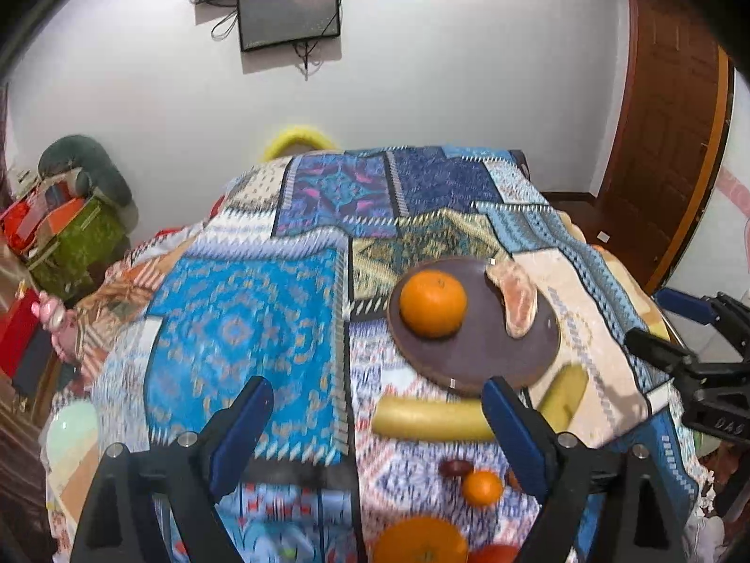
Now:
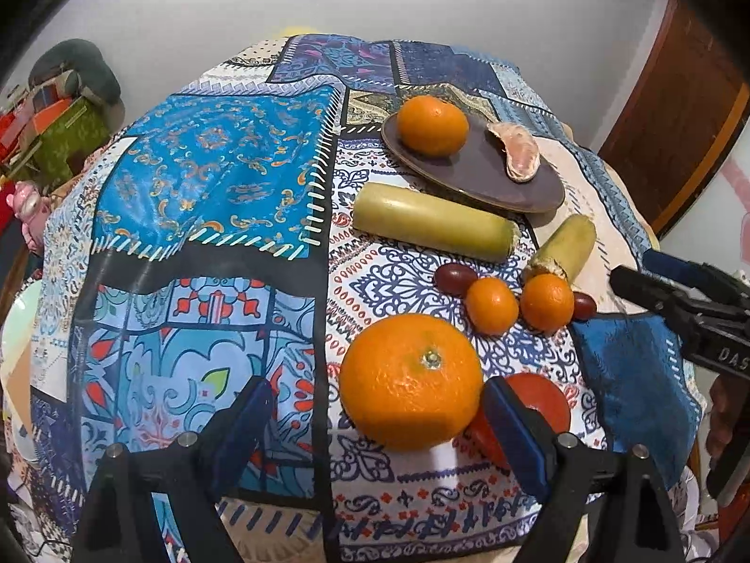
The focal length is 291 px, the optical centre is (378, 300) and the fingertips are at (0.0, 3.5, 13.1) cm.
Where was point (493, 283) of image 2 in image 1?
[484, 475]
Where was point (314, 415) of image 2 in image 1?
out of view
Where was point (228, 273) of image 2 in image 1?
[282, 481]
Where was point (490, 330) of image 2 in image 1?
[481, 505]
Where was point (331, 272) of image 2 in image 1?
[360, 475]
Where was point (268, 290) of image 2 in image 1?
[316, 497]
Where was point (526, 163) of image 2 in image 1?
[524, 315]
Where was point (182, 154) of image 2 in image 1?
[212, 352]
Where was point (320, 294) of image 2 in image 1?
[354, 494]
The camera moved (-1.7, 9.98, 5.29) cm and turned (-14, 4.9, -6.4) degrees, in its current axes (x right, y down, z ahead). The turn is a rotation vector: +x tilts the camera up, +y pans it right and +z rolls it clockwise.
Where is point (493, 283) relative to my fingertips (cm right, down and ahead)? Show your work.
Match in image 1: (484, 475)
Lens distortion: too large to triangulate
Estimated depth ≈ 15.5 cm
Right of the camera ≈ 6.5 cm
Down from the camera ≈ -1.0 cm
Offset = (right, down, depth) - fingertips = (6.5, -1.0, 15.5) - (0.0, 3.5, 13.1) = (6.5, -4.5, 2.4) cm
Is that point where the fingertips would close? no
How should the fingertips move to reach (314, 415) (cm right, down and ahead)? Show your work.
Match in image 1: out of view, so can't triangulate
Estimated depth ≈ 12.2 cm
Right of the camera ≈ -2.9 cm
Down from the camera ≈ 5.2 cm
Offset = (right, down, depth) - fingertips = (-2.9, 5.2, 12.2) - (0.0, 3.5, 13.1) = (-2.9, 1.7, -0.9) cm
Is that point where the fingertips would close? maybe
